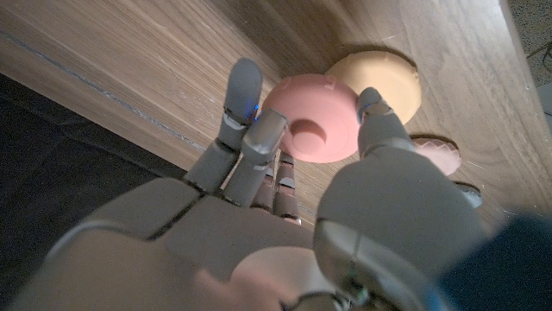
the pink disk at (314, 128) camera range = 13 cm
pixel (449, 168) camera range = 22 cm
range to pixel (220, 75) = 24 cm
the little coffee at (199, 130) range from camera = Not found
